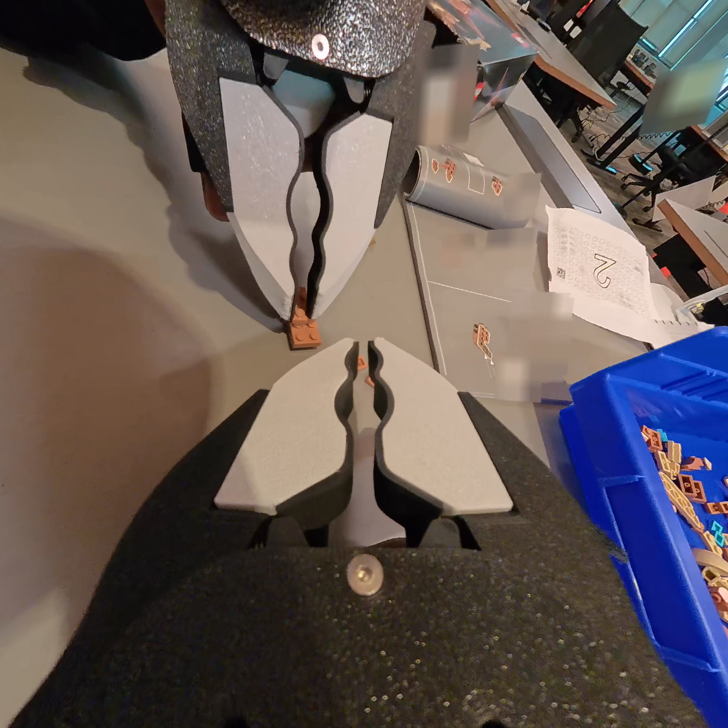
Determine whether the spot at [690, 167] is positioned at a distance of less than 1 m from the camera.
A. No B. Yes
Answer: A. No
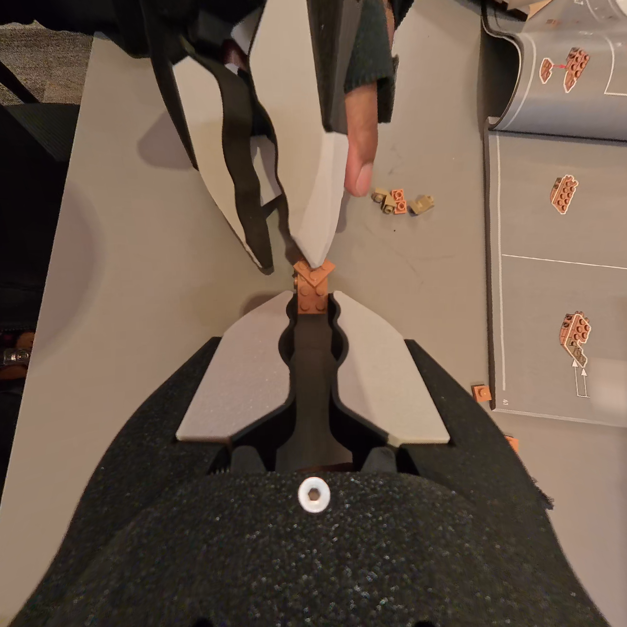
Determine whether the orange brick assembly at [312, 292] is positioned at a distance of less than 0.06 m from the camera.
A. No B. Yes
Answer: A. No
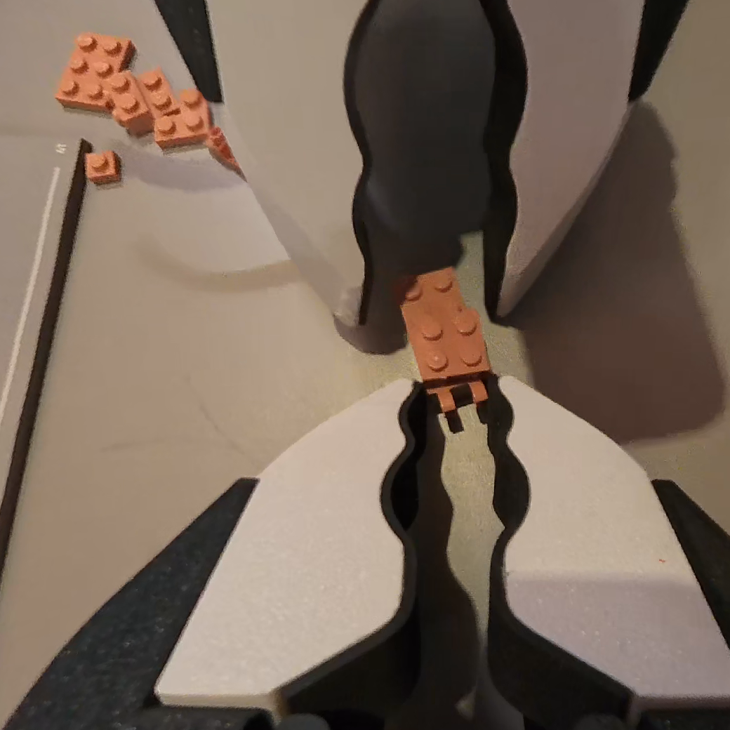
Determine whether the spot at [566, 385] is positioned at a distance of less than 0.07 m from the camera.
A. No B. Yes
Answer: A. No
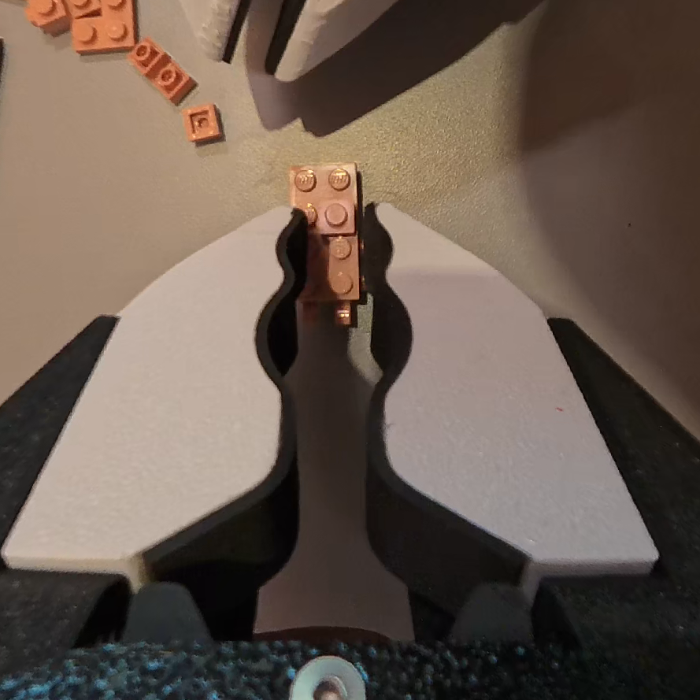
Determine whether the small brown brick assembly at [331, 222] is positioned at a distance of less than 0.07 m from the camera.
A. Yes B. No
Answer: B. No
